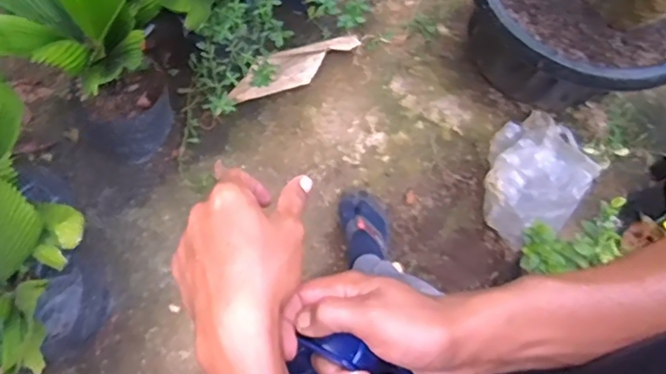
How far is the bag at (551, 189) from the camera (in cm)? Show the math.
Edge pixels: (568, 128), (491, 230)
Actual span ≈ 28.5 cm
Apparent span = √((568 − 491)² + (230 − 128)²) = 128 px
Focal length ≈ 580 px
Distance from the camera = focal length × actual span ÷ apparent span = 580 × 28.5 ÷ 128 = 129.1 cm
